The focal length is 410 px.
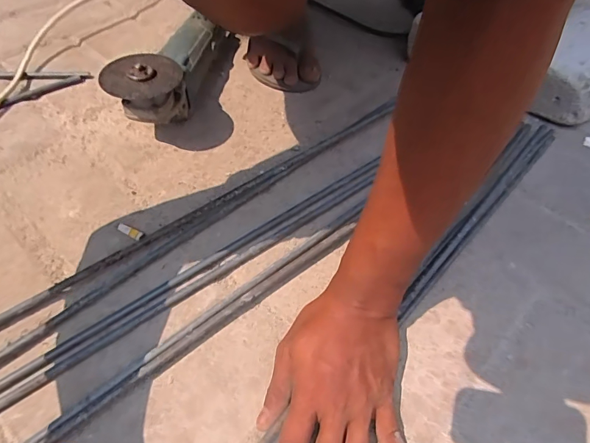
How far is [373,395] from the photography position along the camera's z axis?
0.307 meters

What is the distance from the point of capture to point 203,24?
585mm

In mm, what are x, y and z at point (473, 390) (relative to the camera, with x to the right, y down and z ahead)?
(152, 144, 339)

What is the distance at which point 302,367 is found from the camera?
0.310 m

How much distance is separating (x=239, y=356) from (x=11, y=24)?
26.78 inches

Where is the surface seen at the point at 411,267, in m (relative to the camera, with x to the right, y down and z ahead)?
(0.088, 0.035, 0.304)

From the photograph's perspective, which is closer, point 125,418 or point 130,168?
point 125,418

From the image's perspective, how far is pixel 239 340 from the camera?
0.365m

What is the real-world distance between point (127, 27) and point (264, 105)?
0.304 metres

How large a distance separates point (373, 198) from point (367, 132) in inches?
10.49

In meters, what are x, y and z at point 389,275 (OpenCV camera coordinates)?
(0.072, 0.041, 0.306)

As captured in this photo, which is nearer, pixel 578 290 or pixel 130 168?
pixel 578 290

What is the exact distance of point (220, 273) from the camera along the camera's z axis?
1.319 feet

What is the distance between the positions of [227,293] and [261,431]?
0.130 meters

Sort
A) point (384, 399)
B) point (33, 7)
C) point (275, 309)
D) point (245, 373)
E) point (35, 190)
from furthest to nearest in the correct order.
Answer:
1. point (33, 7)
2. point (35, 190)
3. point (275, 309)
4. point (245, 373)
5. point (384, 399)

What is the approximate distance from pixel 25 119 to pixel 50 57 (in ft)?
0.474

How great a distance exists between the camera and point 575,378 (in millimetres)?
342

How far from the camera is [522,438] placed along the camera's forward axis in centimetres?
31.8

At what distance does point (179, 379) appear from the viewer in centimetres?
34.6

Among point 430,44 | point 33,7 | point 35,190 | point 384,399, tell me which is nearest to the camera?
point 430,44

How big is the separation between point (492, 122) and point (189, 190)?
341mm

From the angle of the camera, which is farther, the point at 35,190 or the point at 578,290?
the point at 35,190

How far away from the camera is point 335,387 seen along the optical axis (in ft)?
0.989
